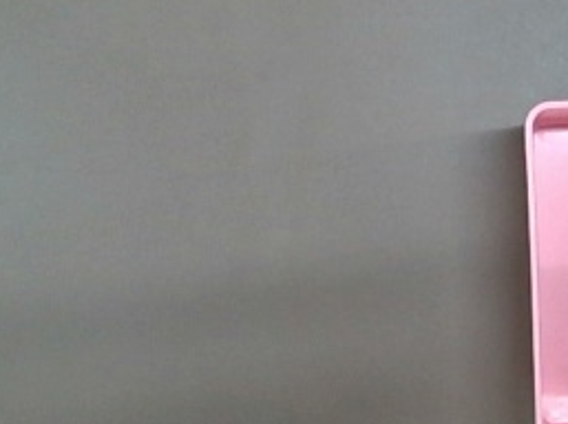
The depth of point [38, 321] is 26 inches.
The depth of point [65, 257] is 26 inches.
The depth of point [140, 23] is 25 inches.
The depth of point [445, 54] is 23 inches.
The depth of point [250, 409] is 25 inches.
